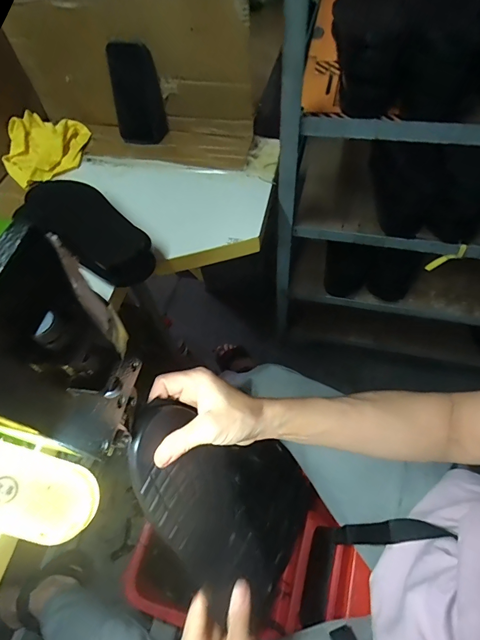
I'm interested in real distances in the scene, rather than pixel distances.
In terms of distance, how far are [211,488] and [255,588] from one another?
22.9 cm

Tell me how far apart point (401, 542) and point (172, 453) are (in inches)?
11.72

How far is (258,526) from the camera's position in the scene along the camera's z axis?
2.765ft

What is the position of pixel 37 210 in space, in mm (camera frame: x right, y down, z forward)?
(-333, -180, 604)

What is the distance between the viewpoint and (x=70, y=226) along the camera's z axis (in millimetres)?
581

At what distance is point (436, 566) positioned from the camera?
374 millimetres

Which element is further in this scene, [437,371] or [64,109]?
[437,371]

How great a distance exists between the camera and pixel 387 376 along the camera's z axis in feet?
3.68

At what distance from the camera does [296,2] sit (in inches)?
16.98

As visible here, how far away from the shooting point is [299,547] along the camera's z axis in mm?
839

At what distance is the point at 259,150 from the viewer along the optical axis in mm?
695

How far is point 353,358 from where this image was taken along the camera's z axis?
1.11 meters

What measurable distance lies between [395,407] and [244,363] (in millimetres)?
707

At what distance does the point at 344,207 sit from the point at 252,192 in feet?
0.72

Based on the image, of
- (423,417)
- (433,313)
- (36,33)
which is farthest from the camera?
(433,313)

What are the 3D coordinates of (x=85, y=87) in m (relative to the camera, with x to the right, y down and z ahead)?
(-0.310, -0.466, 0.735)

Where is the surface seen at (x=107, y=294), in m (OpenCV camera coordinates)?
(-0.205, -0.039, 0.567)

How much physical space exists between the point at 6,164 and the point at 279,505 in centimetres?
92.6

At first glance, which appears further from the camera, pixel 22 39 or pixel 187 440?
pixel 22 39

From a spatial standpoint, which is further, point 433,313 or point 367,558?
point 433,313

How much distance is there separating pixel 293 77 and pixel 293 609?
0.96 meters

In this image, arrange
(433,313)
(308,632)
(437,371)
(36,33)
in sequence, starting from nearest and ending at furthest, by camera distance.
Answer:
(308,632), (36,33), (433,313), (437,371)

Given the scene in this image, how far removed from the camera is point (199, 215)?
77.2 cm
